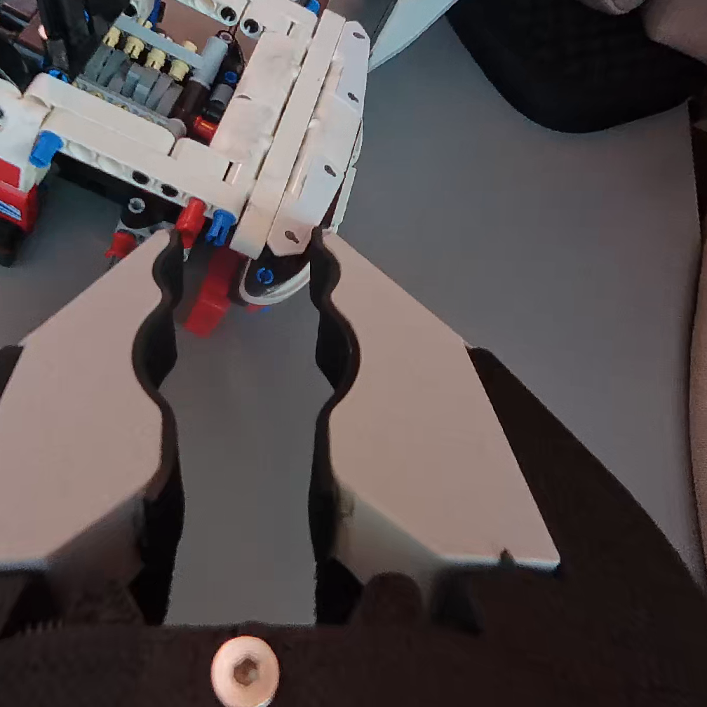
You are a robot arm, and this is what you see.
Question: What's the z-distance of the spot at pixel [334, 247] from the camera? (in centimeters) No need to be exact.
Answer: 12 cm

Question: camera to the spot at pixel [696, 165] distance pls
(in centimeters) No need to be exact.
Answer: 38 cm

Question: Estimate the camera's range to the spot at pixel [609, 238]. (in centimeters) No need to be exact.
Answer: 30 cm

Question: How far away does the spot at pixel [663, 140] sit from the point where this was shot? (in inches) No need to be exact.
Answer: 14 in

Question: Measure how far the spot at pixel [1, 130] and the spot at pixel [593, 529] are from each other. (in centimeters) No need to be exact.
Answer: 15 cm

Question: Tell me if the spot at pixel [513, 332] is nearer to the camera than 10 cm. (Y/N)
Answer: N

